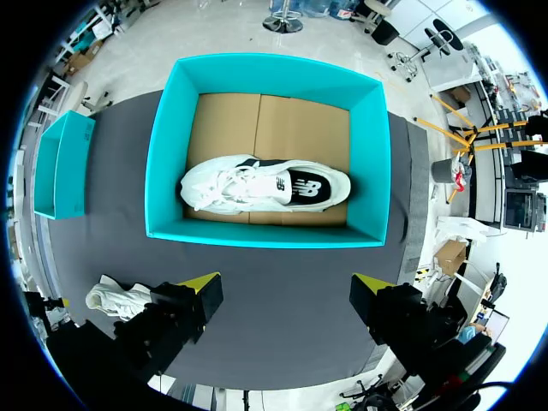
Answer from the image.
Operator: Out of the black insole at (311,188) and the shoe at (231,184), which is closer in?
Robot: The shoe
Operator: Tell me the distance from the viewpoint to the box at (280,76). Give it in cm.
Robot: 26.3 cm
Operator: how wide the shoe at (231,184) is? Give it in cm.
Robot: 7.9 cm
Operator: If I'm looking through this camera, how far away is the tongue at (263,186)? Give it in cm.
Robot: 26.5 cm
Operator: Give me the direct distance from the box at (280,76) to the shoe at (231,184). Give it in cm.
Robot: 21.8 cm
